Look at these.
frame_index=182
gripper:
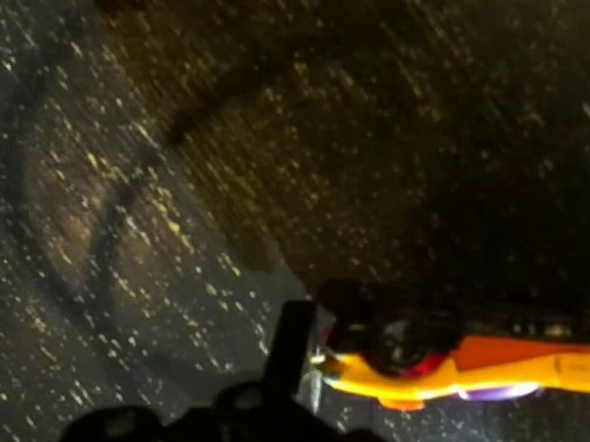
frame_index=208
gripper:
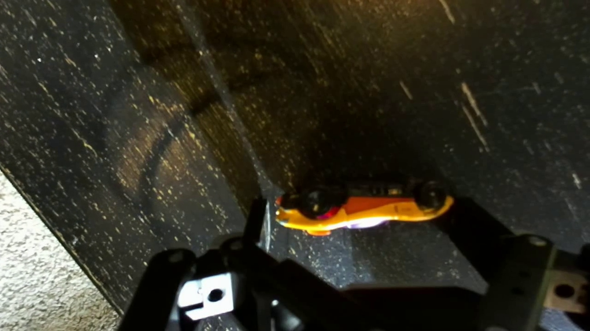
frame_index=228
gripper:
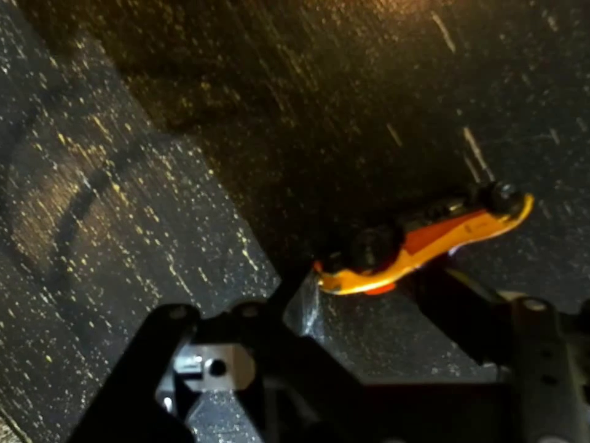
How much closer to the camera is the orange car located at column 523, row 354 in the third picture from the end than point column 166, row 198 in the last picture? 0.020 m
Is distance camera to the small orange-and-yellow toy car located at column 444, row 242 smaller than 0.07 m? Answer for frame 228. nope
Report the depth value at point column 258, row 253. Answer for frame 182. 0.167 m
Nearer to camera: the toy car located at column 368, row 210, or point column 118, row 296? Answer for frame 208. the toy car located at column 368, row 210
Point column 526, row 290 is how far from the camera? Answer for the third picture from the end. 0.161 m
